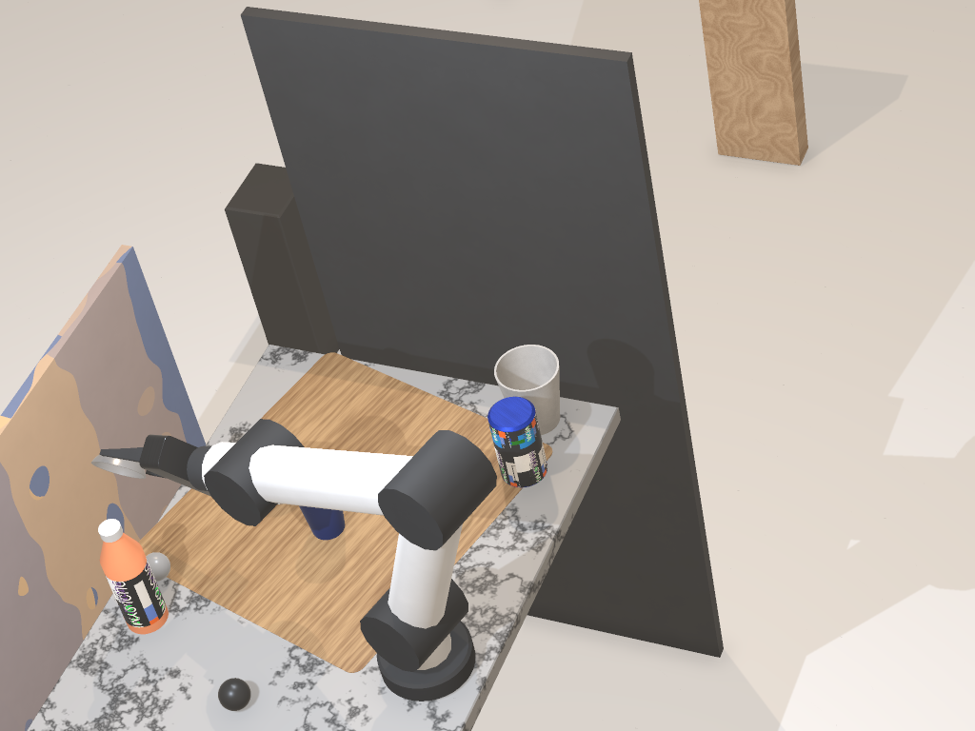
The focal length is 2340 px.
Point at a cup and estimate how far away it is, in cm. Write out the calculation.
Location: (532, 381)
Opposite edges: (501, 389), (559, 389)
Size in the image = 559 - 501 = 58 px
True size ≈ 8.2 cm
Distance = focal length × true size / size in the image = 2340 × 8.2 / 58 = 330.8 cm
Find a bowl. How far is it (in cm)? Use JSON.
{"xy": [120, 466], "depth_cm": 327.7}
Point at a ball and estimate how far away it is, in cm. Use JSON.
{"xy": [234, 694], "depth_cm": 302.7}
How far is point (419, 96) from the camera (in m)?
3.300
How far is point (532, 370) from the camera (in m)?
3.319
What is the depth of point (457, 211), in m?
3.443
